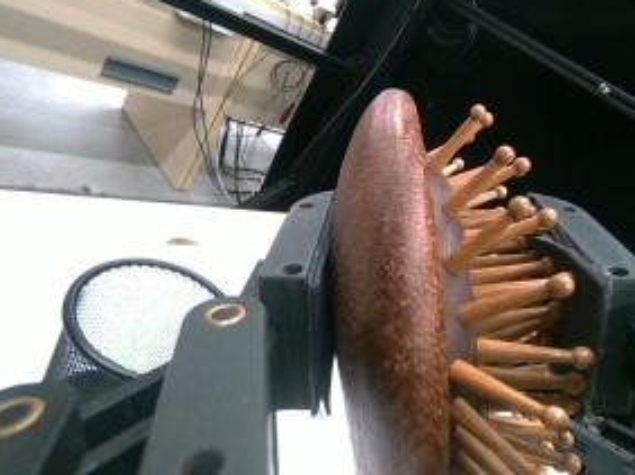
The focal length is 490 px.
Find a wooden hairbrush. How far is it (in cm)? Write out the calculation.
Location: (464, 392)
Edge pixels: (334, 283), (573, 279)
Size in pixels = sqrt((573 - 334)^2 + (283 - 279)^2) = 239 px
Real size ≈ 4.1 cm
Depth = focal length * real size / size in pixels = 490 * 4.1 / 239 = 8.4 cm
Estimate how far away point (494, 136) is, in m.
1.41
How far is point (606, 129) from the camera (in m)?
1.18
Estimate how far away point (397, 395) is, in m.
0.07
